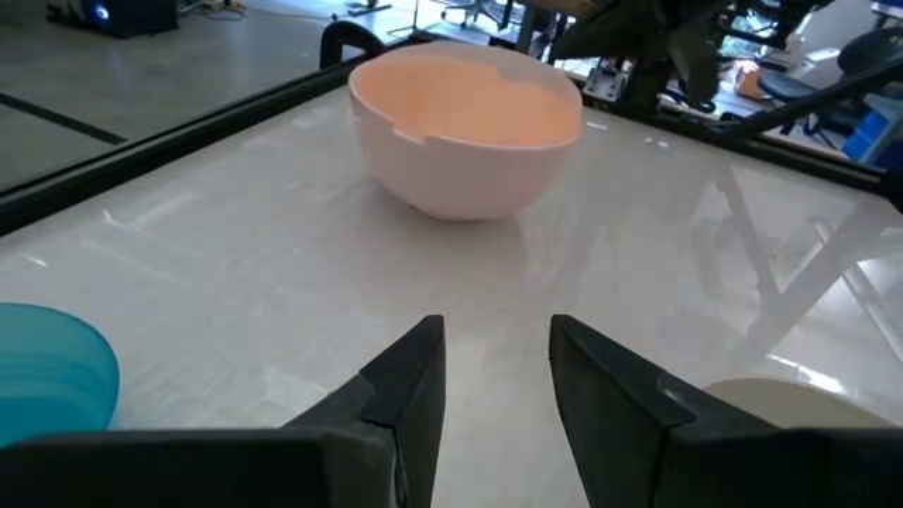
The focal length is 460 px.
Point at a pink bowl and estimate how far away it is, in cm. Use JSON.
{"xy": [469, 112], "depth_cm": 42.1}
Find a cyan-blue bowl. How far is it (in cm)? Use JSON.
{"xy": [58, 359], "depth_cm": 18.7}
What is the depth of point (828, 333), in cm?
35.7
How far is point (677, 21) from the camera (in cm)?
32.5
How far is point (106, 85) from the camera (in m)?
1.822
